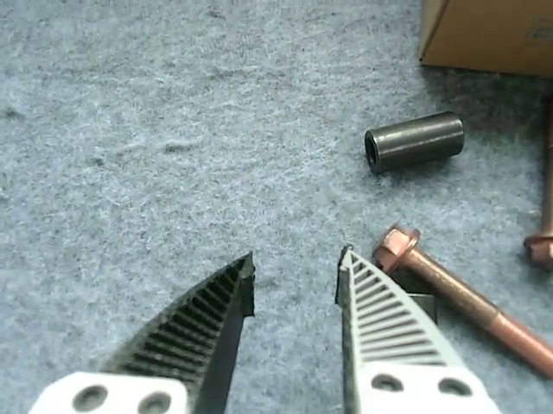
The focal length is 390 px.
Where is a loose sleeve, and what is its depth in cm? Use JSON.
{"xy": [415, 141], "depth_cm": 14.9}
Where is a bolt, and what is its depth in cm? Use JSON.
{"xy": [467, 302], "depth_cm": 13.6}
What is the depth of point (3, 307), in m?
0.162
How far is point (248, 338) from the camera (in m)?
0.149
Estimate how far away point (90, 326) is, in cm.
15.6
